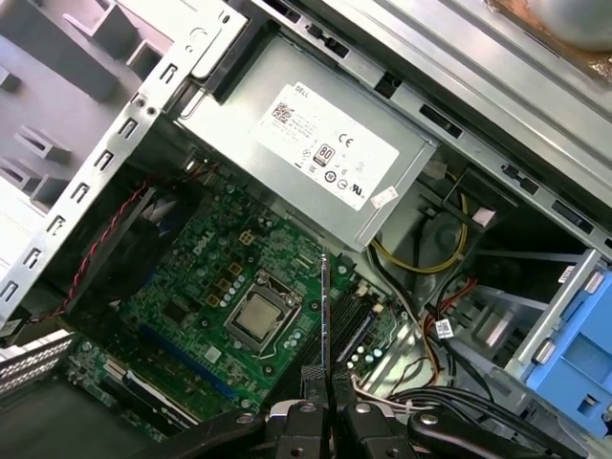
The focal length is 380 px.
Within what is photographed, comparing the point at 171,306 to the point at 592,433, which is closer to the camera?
the point at 592,433

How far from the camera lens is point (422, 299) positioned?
0.37m

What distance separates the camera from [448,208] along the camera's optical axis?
0.728 ft

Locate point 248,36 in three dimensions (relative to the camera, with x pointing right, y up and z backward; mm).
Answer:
(-31, 111, -212)

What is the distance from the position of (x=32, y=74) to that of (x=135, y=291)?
0.845 ft

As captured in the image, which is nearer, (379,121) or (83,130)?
(379,121)

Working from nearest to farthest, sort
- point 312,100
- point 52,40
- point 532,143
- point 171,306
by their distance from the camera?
point 532,143 < point 312,100 < point 52,40 < point 171,306

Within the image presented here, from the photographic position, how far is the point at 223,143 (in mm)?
222

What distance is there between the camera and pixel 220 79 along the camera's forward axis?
213 mm

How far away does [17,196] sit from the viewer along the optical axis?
0.38 m

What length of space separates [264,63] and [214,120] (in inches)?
1.76

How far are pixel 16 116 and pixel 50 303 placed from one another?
0.831 feet

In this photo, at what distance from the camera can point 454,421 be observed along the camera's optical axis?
0.337 ft

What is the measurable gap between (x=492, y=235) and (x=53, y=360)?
41.9 centimetres

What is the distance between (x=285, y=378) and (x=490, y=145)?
10.36 inches

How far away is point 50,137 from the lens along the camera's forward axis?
37.2cm

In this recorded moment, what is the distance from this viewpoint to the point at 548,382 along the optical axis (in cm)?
20.5

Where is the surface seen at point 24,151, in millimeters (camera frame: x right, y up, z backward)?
(-274, 80, -368)

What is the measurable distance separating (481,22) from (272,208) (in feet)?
0.94

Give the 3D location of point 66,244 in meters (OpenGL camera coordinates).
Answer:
(-0.135, -0.006, -0.213)

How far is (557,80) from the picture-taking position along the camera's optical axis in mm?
383

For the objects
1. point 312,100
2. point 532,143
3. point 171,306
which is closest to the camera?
point 532,143

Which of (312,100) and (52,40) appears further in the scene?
(52,40)
